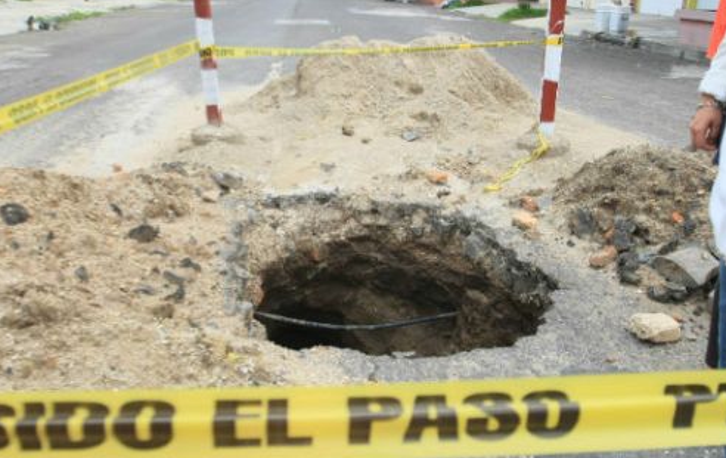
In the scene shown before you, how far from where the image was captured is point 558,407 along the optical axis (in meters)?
1.03

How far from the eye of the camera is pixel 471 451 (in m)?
1.04

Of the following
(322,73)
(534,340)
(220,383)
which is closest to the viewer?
(220,383)

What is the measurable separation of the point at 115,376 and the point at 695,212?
3229 mm

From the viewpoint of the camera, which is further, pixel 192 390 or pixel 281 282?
pixel 281 282

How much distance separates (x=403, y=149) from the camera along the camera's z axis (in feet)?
16.6

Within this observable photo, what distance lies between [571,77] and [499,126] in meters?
4.45

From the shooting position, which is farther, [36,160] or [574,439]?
[36,160]

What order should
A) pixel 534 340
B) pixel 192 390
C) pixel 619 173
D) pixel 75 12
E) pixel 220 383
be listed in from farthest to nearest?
1. pixel 75 12
2. pixel 619 173
3. pixel 534 340
4. pixel 220 383
5. pixel 192 390

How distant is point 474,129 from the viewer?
554 centimetres

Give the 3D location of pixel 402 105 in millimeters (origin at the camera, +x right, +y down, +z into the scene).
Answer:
(381, -1192, 5783)

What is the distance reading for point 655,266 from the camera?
3229mm

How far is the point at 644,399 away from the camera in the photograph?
40.8 inches

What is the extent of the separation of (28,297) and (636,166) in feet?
11.4

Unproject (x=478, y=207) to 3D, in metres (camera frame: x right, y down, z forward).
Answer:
(0.82, -0.15, 4.19)

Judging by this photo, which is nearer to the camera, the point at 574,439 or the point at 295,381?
the point at 574,439

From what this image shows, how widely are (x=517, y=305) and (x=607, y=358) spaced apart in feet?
3.78

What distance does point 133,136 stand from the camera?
5577mm

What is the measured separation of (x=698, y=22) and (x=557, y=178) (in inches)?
379

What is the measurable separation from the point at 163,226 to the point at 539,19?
19105mm

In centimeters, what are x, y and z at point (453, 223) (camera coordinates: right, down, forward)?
(63, -4, 414)

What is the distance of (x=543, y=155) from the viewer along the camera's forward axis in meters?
4.88

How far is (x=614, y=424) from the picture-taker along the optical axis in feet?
3.41
